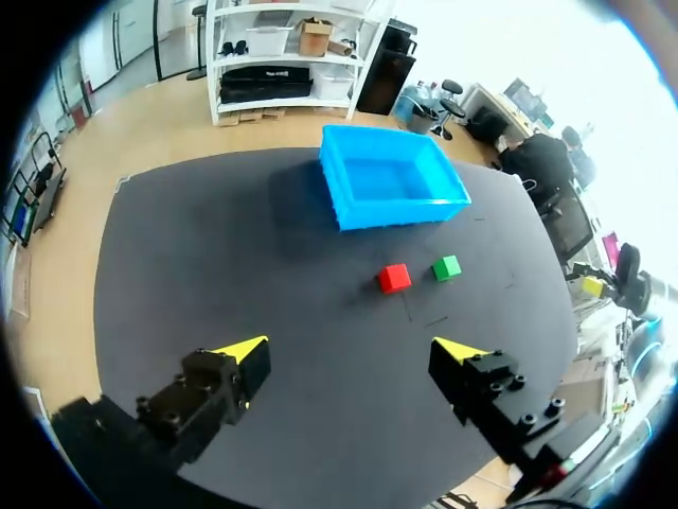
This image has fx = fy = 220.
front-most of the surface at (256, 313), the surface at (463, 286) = The surface at (256, 313).
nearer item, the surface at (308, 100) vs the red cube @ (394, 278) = The red cube @ (394, 278).
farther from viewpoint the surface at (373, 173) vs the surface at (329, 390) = The surface at (373, 173).
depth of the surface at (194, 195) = 28 centimetres.
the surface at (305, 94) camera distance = 136 centimetres.
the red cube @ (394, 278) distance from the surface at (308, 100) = 171 centimetres.
